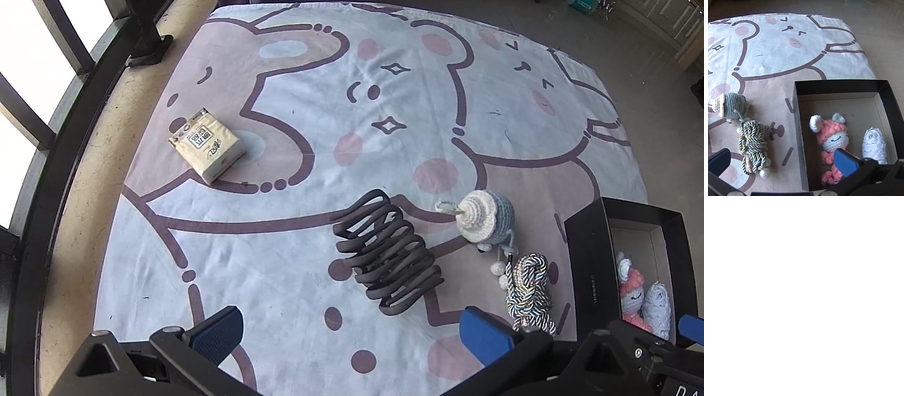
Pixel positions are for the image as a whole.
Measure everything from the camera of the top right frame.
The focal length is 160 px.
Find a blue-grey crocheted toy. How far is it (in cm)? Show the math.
Position in the image: (732, 103)
Edge pixels: (723, 93), (723, 117)
Size in pixels = 117 - 93 = 24 px
Real size ≈ 4.4 cm
Depth = focal length * real size / size in pixels = 160 * 4.4 / 24 = 29.3 cm
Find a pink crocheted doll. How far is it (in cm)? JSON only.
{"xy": [832, 139], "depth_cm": 24.3}
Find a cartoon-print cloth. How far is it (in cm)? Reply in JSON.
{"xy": [780, 47], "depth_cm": 40.6}
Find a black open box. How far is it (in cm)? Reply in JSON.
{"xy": [893, 99], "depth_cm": 25.9}
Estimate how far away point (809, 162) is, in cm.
27.0
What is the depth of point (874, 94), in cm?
32.1
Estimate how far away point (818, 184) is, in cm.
24.9
